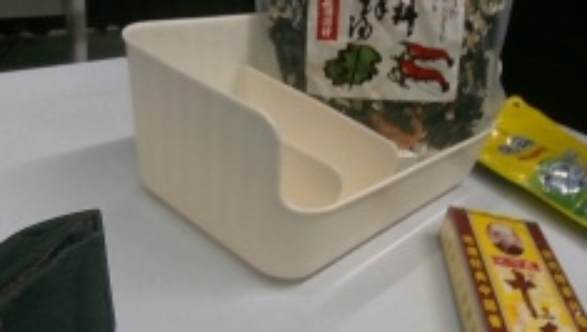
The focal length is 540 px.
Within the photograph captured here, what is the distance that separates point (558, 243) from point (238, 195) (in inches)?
9.09

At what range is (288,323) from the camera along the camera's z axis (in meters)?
0.25

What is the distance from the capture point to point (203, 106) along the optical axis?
0.25m

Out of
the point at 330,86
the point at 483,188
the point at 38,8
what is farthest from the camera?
the point at 38,8

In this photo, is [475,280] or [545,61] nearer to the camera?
[475,280]

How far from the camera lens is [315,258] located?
26.8 centimetres

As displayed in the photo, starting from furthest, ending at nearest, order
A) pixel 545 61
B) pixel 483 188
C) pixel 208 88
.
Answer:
1. pixel 545 61
2. pixel 483 188
3. pixel 208 88

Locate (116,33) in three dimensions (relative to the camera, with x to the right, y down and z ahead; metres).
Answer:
(-0.759, -0.565, 2.442)

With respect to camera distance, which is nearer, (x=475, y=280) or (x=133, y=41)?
(x=475, y=280)

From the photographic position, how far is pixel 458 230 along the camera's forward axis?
0.991ft

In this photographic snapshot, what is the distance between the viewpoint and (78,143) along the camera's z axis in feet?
1.19

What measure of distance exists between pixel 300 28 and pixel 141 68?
112mm

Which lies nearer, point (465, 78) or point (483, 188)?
point (465, 78)

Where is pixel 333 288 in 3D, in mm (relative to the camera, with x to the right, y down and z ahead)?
(21, 64, 277)

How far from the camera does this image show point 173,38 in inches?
12.47

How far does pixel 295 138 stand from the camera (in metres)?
0.34

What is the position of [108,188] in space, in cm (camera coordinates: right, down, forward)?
(-10.7, 1.4, 32.3)

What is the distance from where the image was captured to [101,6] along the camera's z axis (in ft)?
7.77

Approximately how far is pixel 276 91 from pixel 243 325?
0.509ft

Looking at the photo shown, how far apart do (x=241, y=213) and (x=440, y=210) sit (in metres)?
0.16

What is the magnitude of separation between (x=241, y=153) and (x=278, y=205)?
0.03m

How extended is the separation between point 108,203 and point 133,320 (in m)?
0.09

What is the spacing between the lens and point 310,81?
0.35 m
